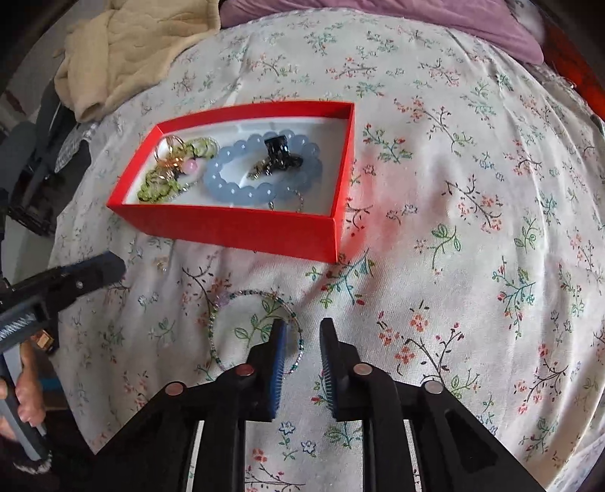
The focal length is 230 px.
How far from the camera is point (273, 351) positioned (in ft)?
0.294

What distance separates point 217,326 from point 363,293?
9.9 centimetres

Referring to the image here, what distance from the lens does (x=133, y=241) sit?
185 millimetres

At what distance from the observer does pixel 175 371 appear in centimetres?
14.2

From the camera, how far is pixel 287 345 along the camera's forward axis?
13.8cm

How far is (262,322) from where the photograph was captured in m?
0.145

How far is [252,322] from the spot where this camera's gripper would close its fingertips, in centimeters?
3.8

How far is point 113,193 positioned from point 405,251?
0.735ft

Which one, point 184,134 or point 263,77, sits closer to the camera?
point 184,134

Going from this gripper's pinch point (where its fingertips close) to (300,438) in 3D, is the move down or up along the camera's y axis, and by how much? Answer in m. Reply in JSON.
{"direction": "down", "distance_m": 0.069}

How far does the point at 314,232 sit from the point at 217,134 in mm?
123

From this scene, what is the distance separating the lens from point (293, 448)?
0.113m

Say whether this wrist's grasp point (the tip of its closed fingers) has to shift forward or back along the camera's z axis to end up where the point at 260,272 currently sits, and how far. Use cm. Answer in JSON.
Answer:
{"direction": "forward", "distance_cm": 2.4}

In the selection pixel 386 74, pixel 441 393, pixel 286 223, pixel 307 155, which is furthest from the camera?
pixel 386 74

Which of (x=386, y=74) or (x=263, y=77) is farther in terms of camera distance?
(x=263, y=77)

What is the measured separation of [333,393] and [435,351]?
82mm

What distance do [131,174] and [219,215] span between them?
121 millimetres

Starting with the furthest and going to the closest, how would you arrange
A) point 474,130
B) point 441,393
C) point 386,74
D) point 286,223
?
point 386,74 > point 474,130 > point 286,223 > point 441,393

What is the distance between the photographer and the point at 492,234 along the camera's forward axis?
0.127m

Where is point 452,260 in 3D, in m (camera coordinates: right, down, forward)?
(0.095, -0.004, 0.128)

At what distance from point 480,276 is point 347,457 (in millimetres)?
143

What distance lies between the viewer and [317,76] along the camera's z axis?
0.208 metres

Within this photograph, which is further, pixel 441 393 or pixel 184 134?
pixel 184 134

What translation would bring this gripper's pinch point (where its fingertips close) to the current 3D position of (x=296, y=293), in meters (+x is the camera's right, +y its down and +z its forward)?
(-0.005, -0.020, 0.017)

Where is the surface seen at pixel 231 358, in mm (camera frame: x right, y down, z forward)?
(-47, 61, 139)

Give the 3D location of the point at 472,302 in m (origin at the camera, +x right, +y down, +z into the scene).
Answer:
(0.107, 0.023, 0.119)

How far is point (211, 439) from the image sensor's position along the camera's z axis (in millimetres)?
47
